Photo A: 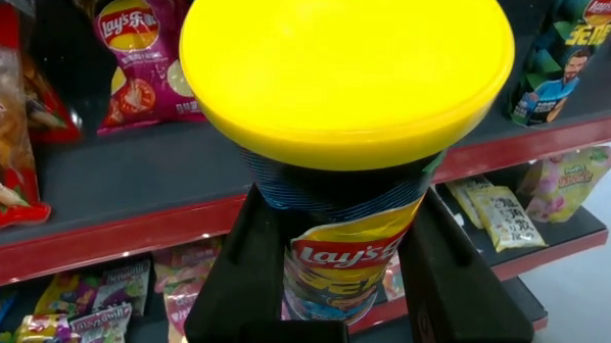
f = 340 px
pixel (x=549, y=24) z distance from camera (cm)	40
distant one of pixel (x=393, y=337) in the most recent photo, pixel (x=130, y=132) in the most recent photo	pixel (x=393, y=337) in the most recent photo
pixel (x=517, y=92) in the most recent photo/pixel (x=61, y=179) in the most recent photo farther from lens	pixel (x=517, y=92) in the most recent photo
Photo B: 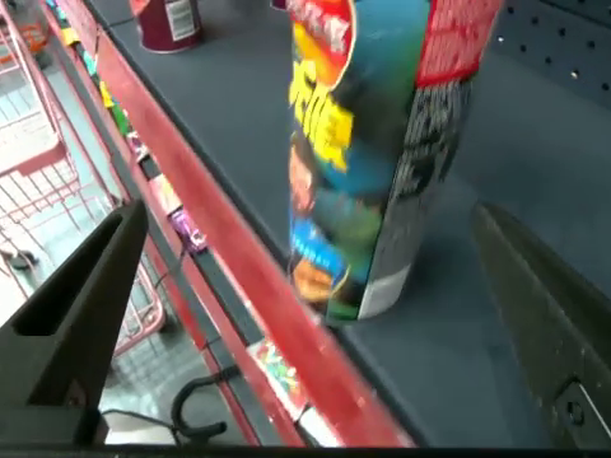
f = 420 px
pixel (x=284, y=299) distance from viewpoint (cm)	24
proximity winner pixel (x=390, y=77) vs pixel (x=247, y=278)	pixel (x=390, y=77)
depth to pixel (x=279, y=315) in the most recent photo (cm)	24
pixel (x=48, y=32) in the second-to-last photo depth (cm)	48
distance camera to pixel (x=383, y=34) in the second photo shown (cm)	11
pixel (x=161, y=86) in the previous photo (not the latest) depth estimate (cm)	43
